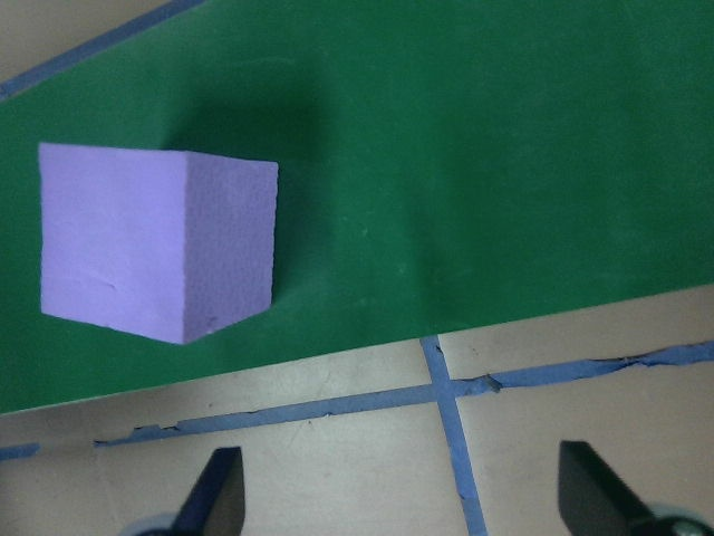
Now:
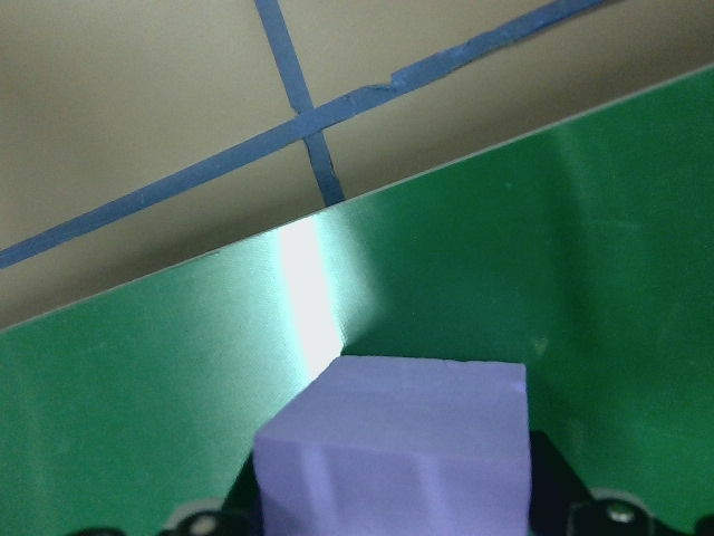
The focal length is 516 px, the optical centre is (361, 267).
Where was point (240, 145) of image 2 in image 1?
out of view
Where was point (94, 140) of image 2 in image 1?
out of view
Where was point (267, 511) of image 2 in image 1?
on the gripper
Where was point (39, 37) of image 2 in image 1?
out of view
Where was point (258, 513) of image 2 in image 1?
on the gripper
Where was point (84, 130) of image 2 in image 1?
out of view
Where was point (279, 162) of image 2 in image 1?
out of view
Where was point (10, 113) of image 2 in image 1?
out of view
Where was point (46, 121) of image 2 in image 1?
out of view
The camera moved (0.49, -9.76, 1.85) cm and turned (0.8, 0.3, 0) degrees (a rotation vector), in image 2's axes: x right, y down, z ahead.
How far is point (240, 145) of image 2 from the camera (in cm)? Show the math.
Same point in image 1: out of view, so can't triangulate
Estimated depth ≈ 24.7 cm
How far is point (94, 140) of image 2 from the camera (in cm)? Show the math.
Same point in image 1: out of view, so can't triangulate
Estimated depth ≈ 27.0 cm
